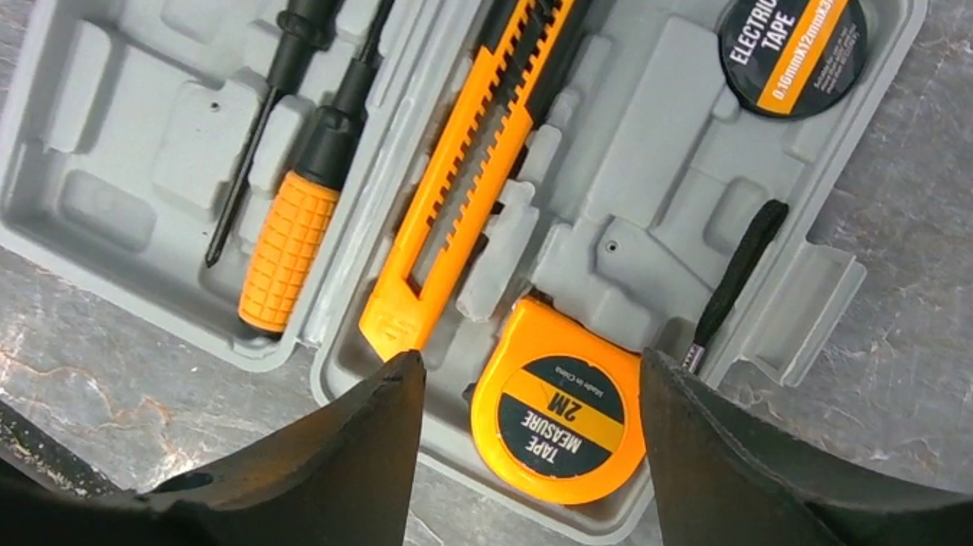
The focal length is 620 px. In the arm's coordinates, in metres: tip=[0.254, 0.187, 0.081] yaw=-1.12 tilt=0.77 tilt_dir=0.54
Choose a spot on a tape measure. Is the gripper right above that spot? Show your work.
Tape measure: at (558, 391)
Spot straight below the gripper: (546, 329)
Gap right in the picture ≈ 0.004 m
Gap up in the picture ≈ -0.020 m
Picture right, in the arm's axes = (cos(yaw), sin(yaw)) = (cos(-1.12), sin(-1.12)) = (0.436, -0.900)
Picture up, in the arm's axes = (-sin(yaw), cos(yaw)) = (0.900, 0.436)
Move = gap right · picture right + gap up · picture up = 0.004 · (0.436, -0.900) + (-0.020) · (0.900, 0.436) = (-0.016, -0.012) m
New position = tip + move = (0.254, 0.187) + (-0.016, -0.012) = (0.238, 0.175) m
Distance to move = √((-0.016)² + (-0.012)²) = 0.02000 m
Lined up (within 0.02 m)? 0.02000 ≥ 0.02, so no
